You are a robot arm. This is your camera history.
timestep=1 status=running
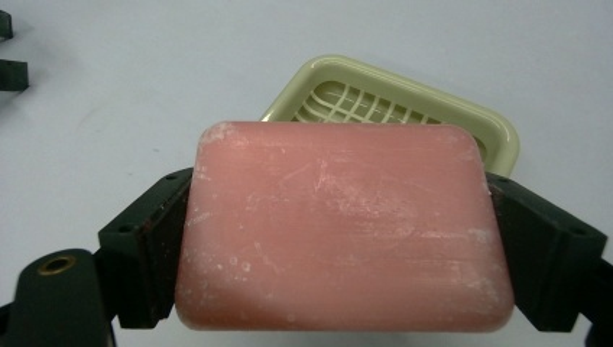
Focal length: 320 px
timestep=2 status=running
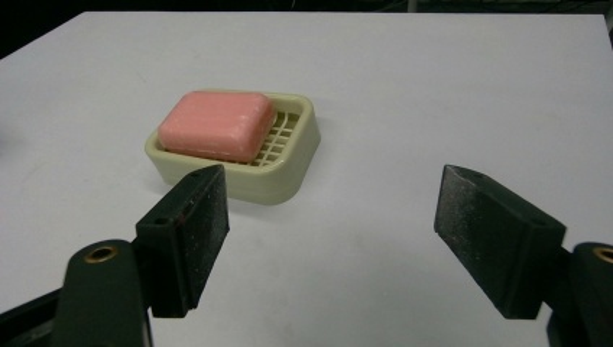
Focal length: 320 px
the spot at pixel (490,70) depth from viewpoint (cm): 28
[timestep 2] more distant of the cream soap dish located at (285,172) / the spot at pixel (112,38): spot at pixel (112,38)
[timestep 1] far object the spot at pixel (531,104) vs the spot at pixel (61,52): spot at pixel (61,52)
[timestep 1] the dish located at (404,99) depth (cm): 17
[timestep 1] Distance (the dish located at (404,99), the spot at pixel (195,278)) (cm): 15
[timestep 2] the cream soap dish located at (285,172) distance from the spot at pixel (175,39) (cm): 34
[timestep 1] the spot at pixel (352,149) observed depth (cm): 8
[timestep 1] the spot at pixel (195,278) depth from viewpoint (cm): 7
